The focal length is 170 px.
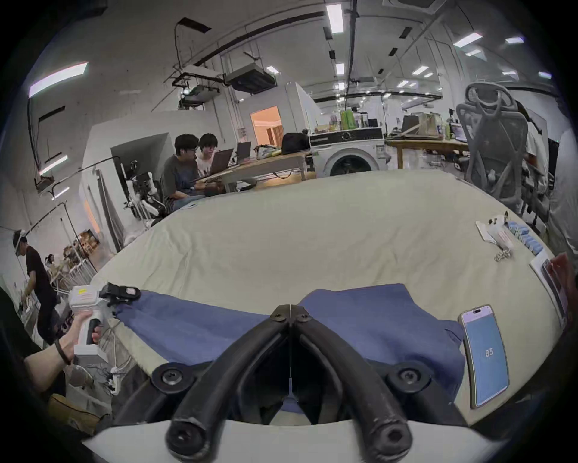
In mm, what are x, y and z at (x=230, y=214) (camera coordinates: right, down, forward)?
(-271, -82, 767)

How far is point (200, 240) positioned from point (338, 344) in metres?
0.62

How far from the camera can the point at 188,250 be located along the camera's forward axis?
52.2cm

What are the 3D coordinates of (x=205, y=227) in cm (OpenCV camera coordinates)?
(-36.0, -2.0, 68.4)

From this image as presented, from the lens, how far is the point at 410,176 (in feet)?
2.37

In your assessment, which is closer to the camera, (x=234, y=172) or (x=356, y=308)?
(x=356, y=308)

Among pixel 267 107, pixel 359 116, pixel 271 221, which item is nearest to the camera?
pixel 271 221

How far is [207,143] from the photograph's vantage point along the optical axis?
1.56 meters

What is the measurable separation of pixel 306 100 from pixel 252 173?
627.6cm

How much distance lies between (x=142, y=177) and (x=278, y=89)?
17.110ft

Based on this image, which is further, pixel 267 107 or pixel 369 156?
pixel 267 107

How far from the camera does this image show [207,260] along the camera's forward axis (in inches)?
17.55

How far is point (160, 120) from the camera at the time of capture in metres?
3.29

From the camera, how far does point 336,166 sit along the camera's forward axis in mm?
1276

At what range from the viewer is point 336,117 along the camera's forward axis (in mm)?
1254

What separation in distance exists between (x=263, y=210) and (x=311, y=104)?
7.80 meters

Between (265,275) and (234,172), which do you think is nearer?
(265,275)

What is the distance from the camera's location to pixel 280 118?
17.279ft

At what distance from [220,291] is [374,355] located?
0.993 ft

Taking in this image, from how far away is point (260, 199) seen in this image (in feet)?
2.83

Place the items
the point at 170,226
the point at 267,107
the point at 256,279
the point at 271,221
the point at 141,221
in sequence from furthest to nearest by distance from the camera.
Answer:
the point at 267,107, the point at 141,221, the point at 170,226, the point at 271,221, the point at 256,279

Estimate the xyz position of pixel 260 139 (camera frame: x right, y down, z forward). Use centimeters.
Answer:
(-106.0, -349.2, 581.2)

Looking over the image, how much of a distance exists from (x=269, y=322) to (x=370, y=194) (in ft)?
2.11
